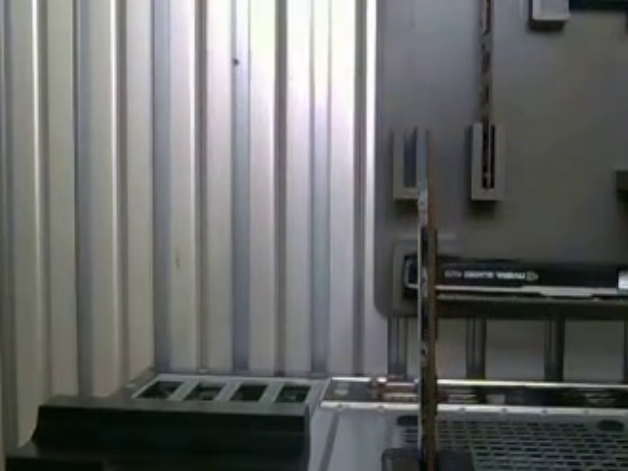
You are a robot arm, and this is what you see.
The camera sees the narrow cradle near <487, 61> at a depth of 0.352 meters.
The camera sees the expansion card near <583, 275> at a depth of 0.288 meters.
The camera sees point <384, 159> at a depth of 0.367 meters.
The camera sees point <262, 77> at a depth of 0.373 meters.
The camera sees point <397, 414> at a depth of 0.314 meters.
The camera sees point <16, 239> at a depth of 0.390 meters.
